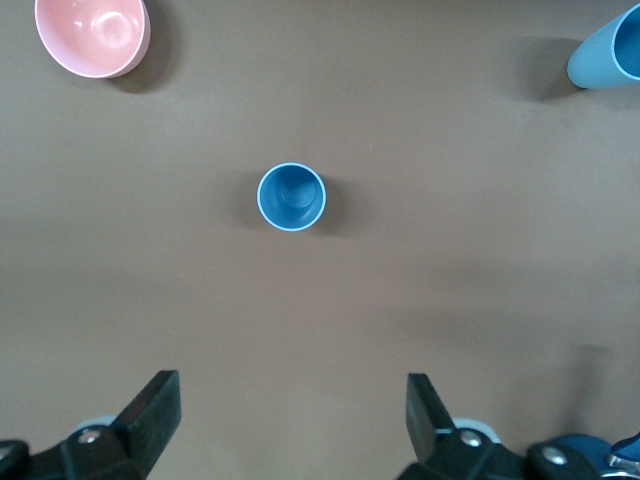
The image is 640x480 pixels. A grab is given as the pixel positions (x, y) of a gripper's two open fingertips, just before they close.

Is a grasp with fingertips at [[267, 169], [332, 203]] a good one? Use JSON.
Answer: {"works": true}

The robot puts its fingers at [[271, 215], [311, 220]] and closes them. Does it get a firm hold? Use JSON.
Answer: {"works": false, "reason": "too_narrow"}

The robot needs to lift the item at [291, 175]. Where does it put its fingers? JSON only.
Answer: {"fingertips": [[272, 164], [315, 226]]}

